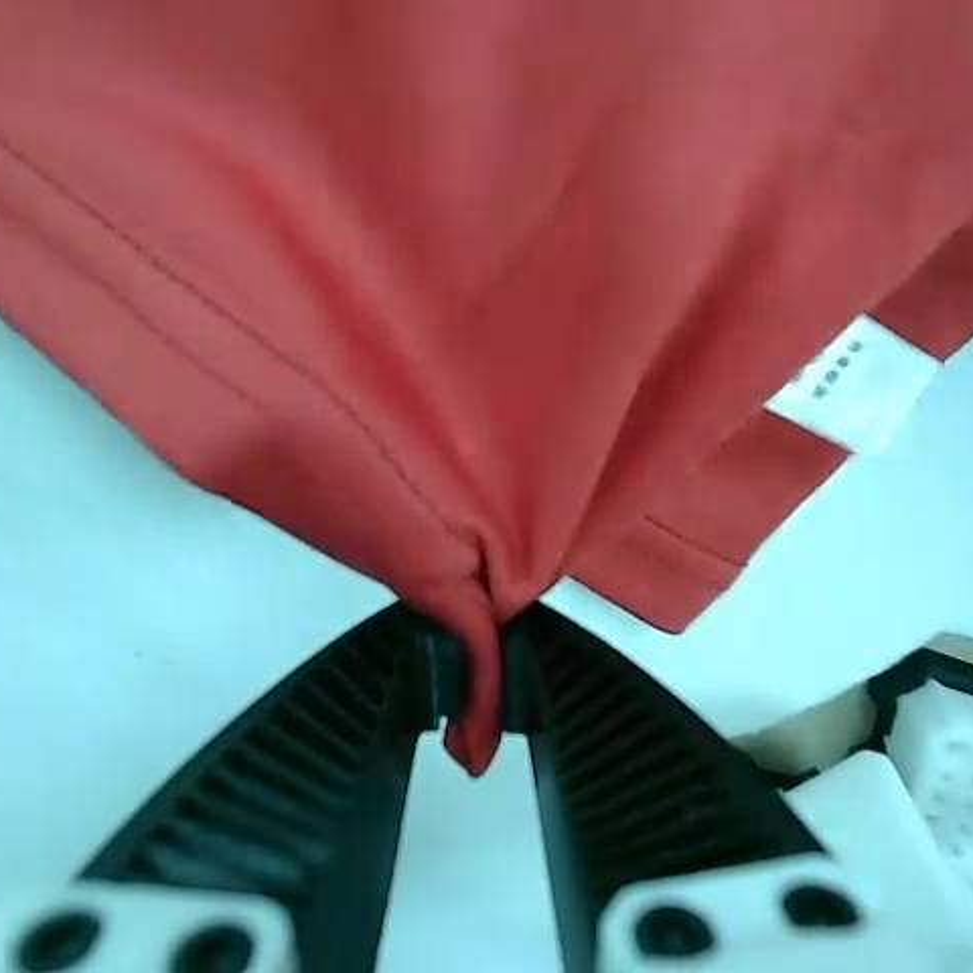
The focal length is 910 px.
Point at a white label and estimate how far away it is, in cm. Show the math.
Position in the image: (854, 384)
Edges: (818, 435), (889, 333)
Apparent size = √((889 - 818)² + (435 - 333)²) = 124 px
Real size ≈ 2.3 cm
Depth = focal length × real size / apparent size = 910 × 2.3 / 124 = 16.9 cm
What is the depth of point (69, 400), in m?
0.17
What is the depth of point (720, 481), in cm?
18.0
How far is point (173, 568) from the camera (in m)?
0.19
